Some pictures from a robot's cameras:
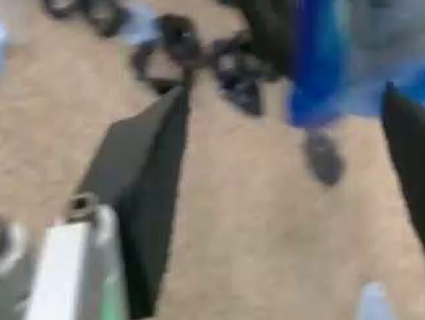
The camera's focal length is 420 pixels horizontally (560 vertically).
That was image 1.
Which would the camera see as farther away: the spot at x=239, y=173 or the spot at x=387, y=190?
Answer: the spot at x=387, y=190
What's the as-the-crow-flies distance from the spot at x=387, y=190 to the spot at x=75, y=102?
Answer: 37.2 cm
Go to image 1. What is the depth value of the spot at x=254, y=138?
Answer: 44.8 cm
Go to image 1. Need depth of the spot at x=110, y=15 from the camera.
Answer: 42.1 cm
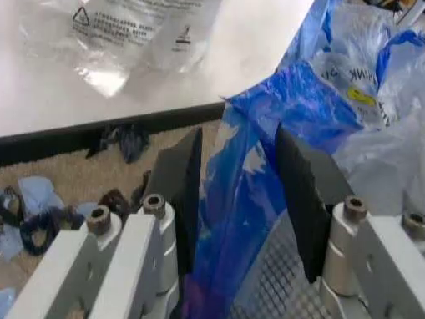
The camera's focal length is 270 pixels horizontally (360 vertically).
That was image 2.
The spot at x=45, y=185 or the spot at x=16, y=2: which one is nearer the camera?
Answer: the spot at x=16, y=2
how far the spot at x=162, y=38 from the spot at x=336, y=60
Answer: 74.7 cm
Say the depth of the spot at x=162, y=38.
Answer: 40.4 cm
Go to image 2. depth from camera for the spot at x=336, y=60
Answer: 93.5 cm
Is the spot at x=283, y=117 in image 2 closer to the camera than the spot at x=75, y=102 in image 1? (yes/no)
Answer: yes
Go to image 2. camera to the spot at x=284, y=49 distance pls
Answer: 80.3 cm
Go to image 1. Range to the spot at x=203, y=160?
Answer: 40.7 cm
